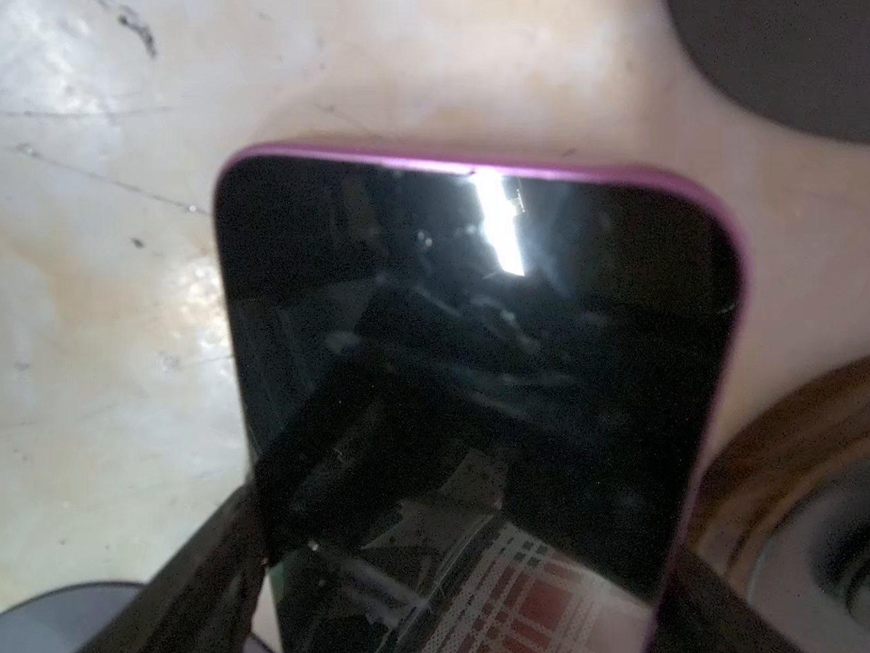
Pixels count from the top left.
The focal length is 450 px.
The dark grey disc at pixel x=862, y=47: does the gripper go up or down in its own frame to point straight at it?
up
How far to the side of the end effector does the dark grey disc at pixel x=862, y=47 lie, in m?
right by 0.069 meters
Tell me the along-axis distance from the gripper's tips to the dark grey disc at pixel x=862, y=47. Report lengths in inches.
0.6 inches
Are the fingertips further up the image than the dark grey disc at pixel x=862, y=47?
no
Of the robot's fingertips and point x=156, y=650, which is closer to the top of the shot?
the robot's fingertips
